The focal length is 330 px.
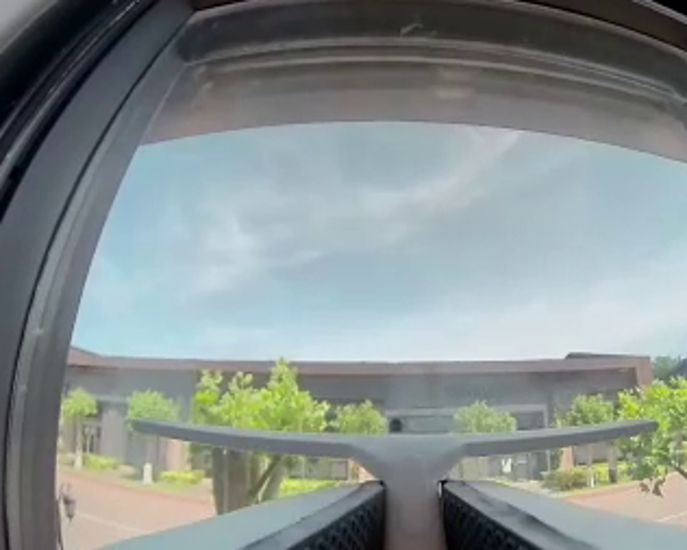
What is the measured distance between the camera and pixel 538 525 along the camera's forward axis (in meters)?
0.052

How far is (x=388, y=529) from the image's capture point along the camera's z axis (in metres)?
0.084

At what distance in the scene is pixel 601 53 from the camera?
0.350m

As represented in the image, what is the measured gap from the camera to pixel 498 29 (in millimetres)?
365

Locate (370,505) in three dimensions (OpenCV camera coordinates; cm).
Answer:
(0.6, 6.6, 8.1)

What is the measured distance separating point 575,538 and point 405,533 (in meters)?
0.055

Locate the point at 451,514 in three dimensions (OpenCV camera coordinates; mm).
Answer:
(30, 71, 78)

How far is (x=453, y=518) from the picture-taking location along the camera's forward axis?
3.02 inches

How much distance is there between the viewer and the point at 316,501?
0.080 metres

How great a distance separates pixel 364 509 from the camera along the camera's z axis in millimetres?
78

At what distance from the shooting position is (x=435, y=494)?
3.37 inches

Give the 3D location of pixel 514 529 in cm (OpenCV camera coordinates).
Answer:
(3.6, 5.7, 5.3)

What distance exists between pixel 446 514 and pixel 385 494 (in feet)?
0.067

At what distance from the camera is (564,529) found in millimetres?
48
